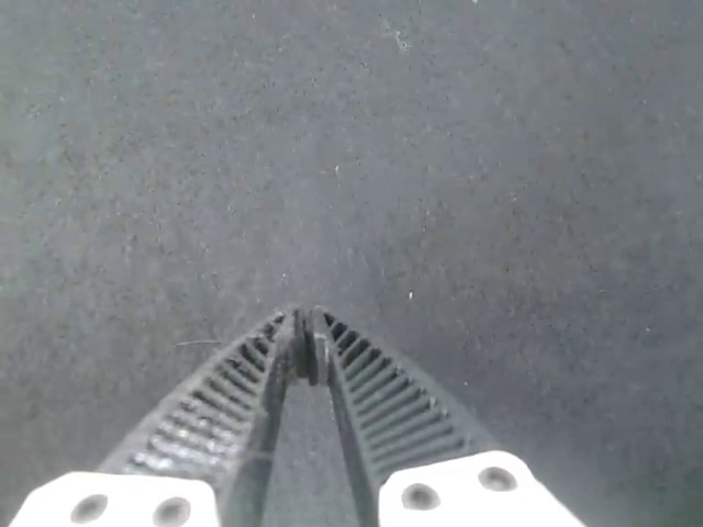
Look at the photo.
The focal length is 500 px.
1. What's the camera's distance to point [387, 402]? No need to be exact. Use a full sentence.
The distance from the camera to point [387, 402] comes out to 4 in.
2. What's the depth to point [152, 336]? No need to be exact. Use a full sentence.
In camera coordinates, point [152, 336] has a depth of 6 in.
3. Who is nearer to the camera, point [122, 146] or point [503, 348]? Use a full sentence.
Point [122, 146] and point [503, 348] differ in depth, and the closer of them is point [503, 348].
